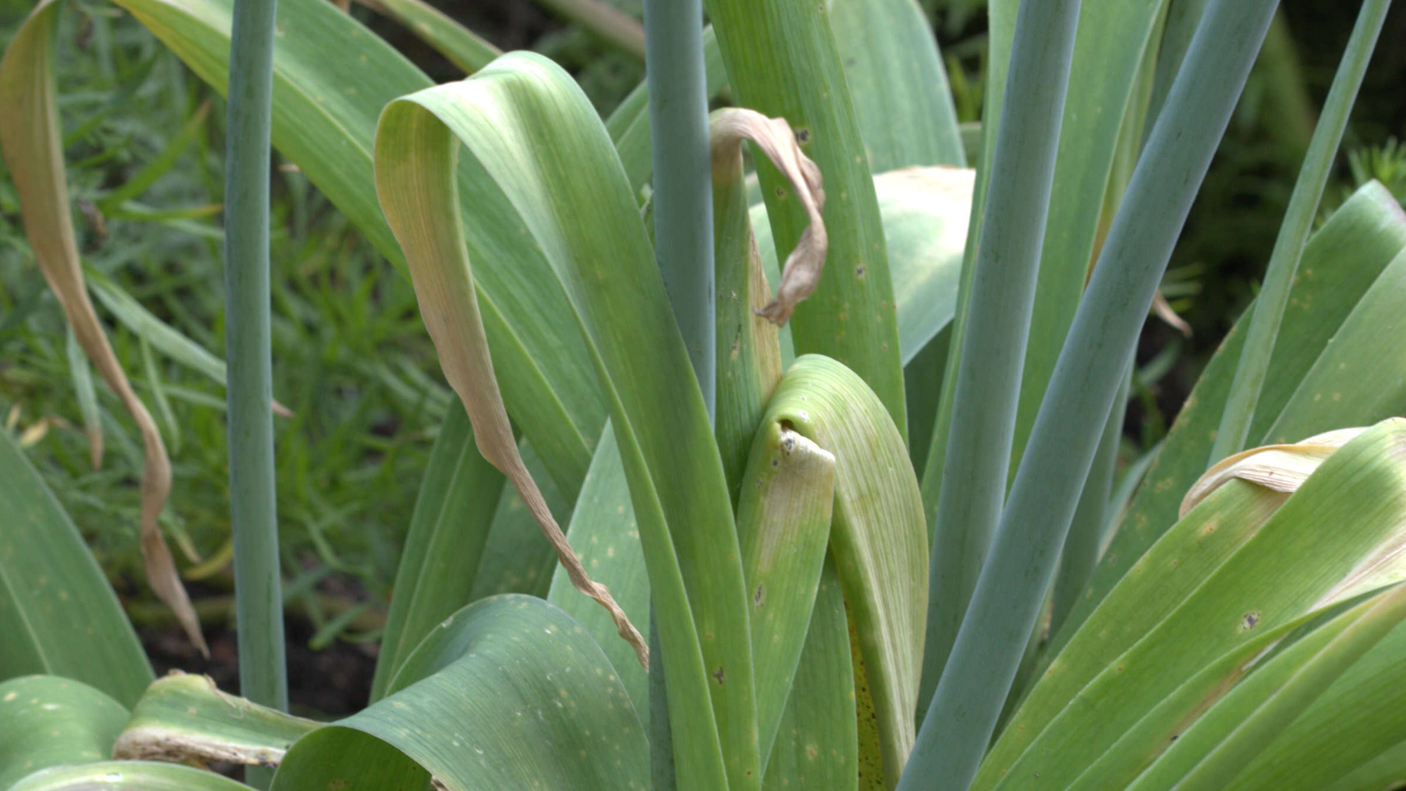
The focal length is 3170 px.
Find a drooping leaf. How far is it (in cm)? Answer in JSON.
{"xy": [677, 558], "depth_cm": 78.2}
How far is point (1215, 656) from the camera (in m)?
0.838
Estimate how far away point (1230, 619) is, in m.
0.838
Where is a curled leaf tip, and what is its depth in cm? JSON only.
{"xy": [75, 299], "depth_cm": 90.3}
